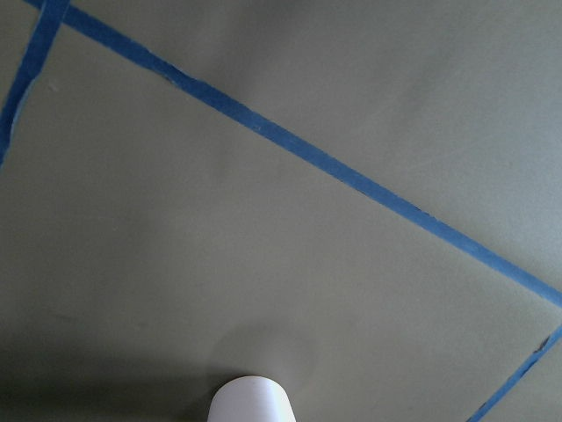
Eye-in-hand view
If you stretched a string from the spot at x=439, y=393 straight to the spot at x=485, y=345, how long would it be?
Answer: About 5.5 centimetres apart.
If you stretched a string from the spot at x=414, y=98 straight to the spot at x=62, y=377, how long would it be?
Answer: About 29.1 centimetres apart.
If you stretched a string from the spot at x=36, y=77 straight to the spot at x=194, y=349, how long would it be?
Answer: About 19.2 centimetres apart.
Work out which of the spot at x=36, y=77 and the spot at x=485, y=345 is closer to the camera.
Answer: the spot at x=36, y=77
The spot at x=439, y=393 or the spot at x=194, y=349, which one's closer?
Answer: The spot at x=194, y=349 is closer.
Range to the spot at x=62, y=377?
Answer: 27.8 centimetres, roughly.
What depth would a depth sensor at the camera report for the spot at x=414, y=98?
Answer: 23.0 centimetres or so.
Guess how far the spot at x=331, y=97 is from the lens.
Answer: Maybe 22.4 centimetres.
